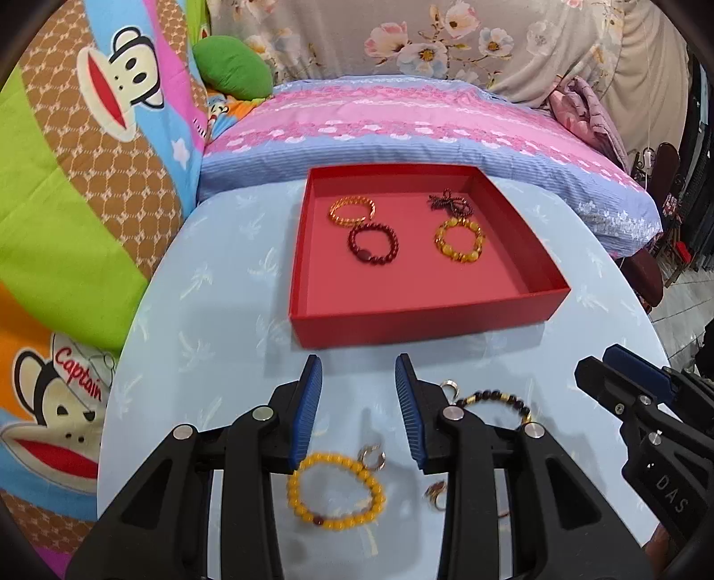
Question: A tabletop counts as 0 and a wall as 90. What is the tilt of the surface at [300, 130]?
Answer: 4 degrees

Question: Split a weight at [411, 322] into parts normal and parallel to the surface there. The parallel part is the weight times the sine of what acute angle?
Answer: 89 degrees

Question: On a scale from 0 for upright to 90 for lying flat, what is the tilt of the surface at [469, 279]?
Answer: 89 degrees

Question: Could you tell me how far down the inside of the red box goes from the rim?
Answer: 49 mm

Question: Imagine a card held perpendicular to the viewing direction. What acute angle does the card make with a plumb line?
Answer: 51 degrees

